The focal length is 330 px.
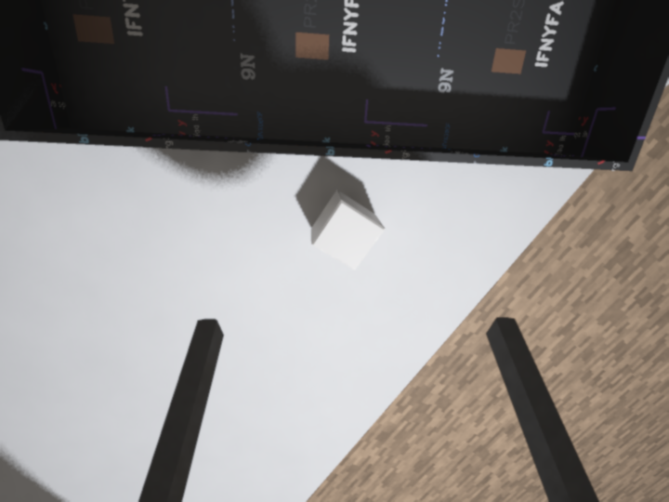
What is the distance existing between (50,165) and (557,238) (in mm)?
1220

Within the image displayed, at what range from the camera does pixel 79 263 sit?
0.193 metres

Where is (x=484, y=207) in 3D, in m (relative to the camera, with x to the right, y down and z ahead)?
(0.091, -0.026, 0.197)

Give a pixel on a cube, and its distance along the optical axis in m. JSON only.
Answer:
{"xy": [346, 230], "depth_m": 0.167}

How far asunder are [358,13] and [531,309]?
123.0cm

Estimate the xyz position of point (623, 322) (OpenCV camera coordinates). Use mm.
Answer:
(1052, 258, 1184)

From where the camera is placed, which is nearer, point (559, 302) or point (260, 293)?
point (260, 293)

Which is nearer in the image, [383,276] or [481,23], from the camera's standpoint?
[481,23]

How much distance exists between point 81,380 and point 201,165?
176mm

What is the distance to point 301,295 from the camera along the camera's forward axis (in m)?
0.211

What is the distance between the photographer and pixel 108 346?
21.5cm

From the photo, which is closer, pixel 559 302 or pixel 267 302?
pixel 267 302

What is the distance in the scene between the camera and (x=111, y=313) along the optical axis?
20.6cm

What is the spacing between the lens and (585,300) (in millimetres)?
1136

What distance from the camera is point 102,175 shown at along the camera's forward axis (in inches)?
6.90

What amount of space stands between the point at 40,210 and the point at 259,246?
0.120 meters

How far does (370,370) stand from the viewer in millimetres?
238

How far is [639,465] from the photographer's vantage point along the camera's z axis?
4.942ft
